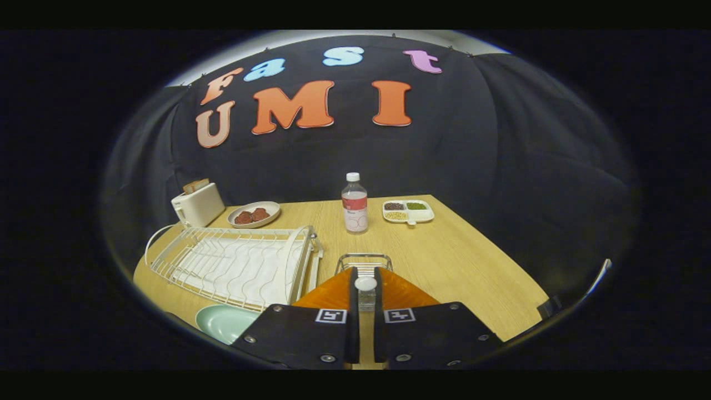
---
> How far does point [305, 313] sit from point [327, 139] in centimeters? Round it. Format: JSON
{"result_cm": 67}
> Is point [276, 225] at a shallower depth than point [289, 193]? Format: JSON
{"result": true}
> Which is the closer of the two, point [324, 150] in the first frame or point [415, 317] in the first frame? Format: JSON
{"result": "point [415, 317] in the first frame"}
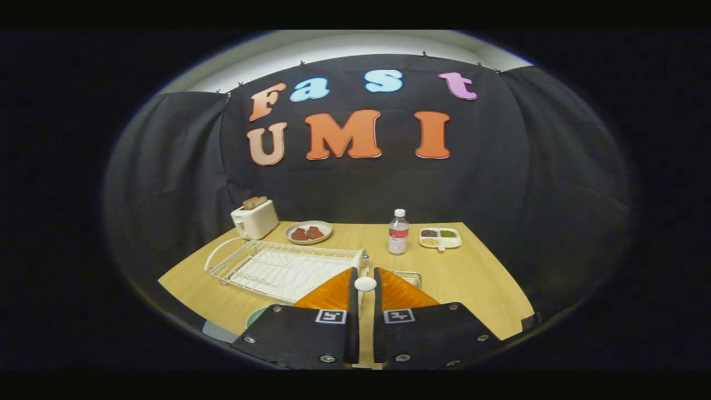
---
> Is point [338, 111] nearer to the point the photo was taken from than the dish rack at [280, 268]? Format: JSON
{"result": false}
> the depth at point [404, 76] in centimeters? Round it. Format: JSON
{"result_cm": 59}
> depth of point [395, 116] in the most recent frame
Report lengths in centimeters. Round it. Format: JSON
{"result_cm": 67}
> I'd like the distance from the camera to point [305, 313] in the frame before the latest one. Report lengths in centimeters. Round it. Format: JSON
{"result_cm": 7}
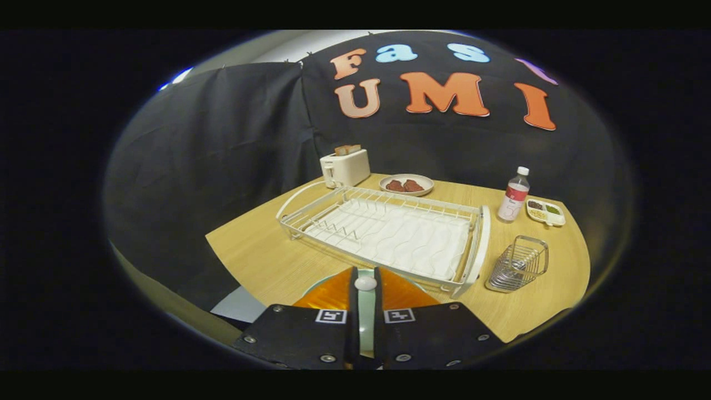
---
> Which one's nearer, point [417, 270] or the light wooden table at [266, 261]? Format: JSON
{"result": "point [417, 270]"}
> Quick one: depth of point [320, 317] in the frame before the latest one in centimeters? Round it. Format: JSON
{"result_cm": 7}
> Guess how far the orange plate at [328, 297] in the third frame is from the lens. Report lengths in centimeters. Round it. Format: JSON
{"result_cm": 9}
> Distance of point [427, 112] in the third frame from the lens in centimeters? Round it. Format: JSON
{"result_cm": 60}
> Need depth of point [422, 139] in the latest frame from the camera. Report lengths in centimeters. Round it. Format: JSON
{"result_cm": 68}
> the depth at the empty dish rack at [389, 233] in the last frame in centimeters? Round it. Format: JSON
{"result_cm": 42}
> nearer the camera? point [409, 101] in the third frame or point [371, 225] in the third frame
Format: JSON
{"result": "point [371, 225] in the third frame"}
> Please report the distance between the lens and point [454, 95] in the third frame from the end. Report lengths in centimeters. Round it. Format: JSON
{"result_cm": 57}
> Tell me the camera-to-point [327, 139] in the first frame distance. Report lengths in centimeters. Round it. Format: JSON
{"result_cm": 63}
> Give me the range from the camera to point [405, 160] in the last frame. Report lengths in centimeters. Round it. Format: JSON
{"result_cm": 77}
